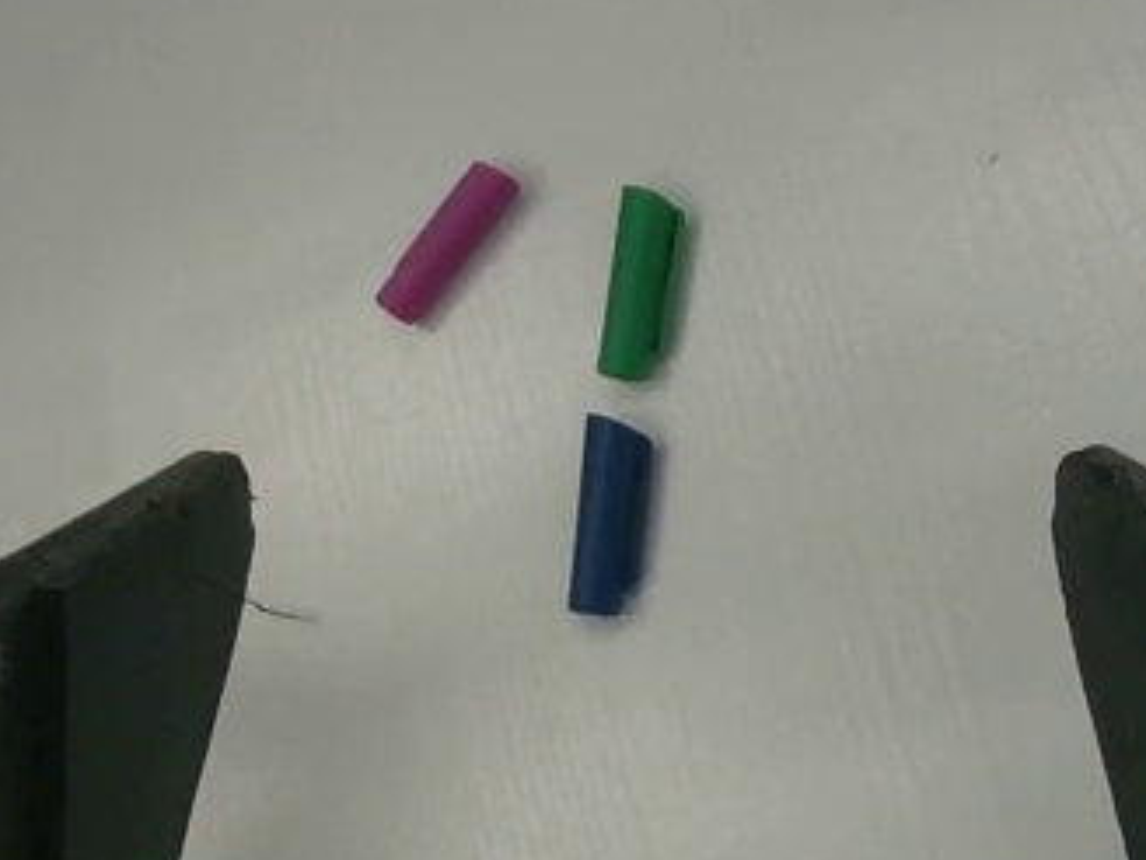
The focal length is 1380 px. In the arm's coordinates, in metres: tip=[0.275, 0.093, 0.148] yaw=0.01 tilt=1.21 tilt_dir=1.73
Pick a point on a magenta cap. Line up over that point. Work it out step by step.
Magenta cap: pixel (476, 204)
Where the gripper would land: (903, 597)
Gap right in the picture ≈ -0.090 m
Gap up in the picture ≈ 0.091 m
Picture right, in the arm's axes = (cos(yaw), sin(yaw)) = (cos(0.01), sin(0.01)) = (1.000, 0.010)
Picture up, in the arm's axes = (-sin(yaw), cos(yaw)) = (-0.010, 1.000)
Move = gap right · picture right + gap up · picture up = -0.090 · (1.000, 0.010) + 0.091 · (-0.010, 1.000) = (-0.091, 0.090) m
Goal = tip + move = (0.275, 0.093) + (-0.091, 0.090) = (0.184, 0.183) m
Distance to move = √((-0.091)² + 0.090²) = 0.128 m
Lined up before moving (within 0.02 m)? 0.128 ≥ 0.02, so no
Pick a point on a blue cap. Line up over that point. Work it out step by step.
Blue cap: pixel (616, 456)
Where the gripper would land: (903, 597)
Gap right in the picture ≈ -0.057 m
Gap up in the picture ≈ 0.031 m
Picture right, in the arm's axes = (cos(yaw), sin(yaw)) = (cos(0.01), sin(0.01)) = (1.000, 0.010)
Picture up, in the arm's axes = (-sin(yaw), cos(yaw)) = (-0.010, 1.000)
Move = gap right · picture right + gap up · picture up = -0.057 · (1.000, 0.010) + 0.031 · (-0.010, 1.000) = (-0.057, 0.030) m
Goal = tip + move = (0.275, 0.093) + (-0.057, 0.030) = (0.218, 0.123) m
Distance to move = √((-0.057)² + 0.030²) = 0.064 m
Lined up before moving (within 0.02 m)? 0.064 ≥ 0.02, so no
